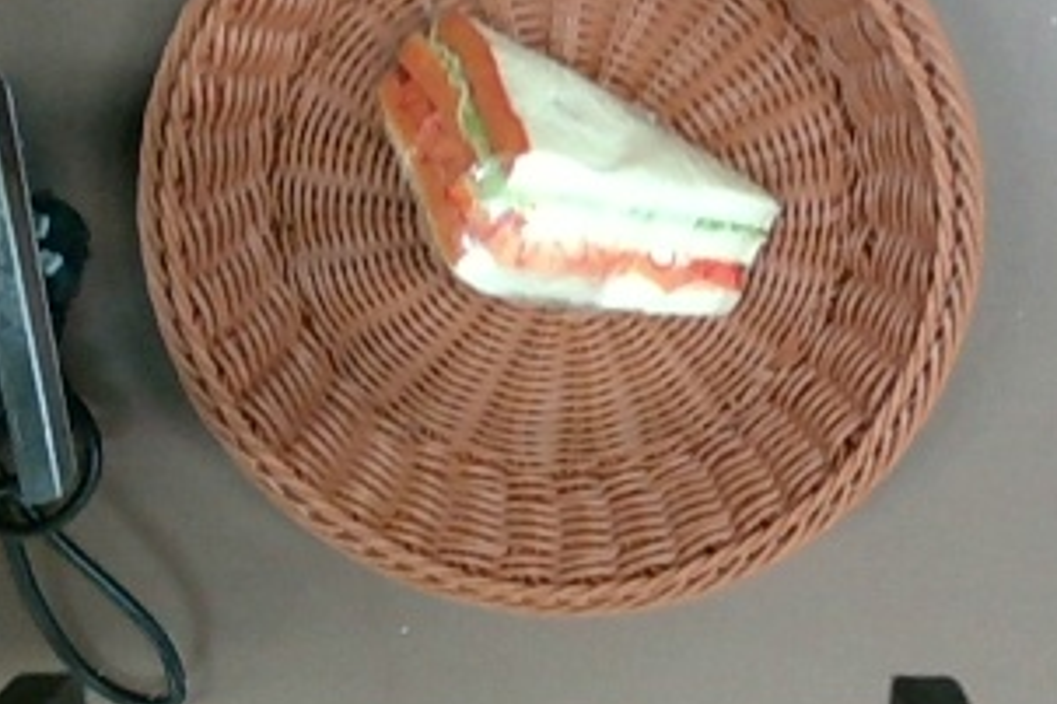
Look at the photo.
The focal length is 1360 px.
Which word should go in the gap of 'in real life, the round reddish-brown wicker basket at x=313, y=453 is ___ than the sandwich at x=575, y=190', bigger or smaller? bigger
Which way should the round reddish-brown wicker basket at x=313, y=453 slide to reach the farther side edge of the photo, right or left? right
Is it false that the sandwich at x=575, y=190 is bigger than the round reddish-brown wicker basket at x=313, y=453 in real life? yes
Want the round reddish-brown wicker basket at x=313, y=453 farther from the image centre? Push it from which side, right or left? right
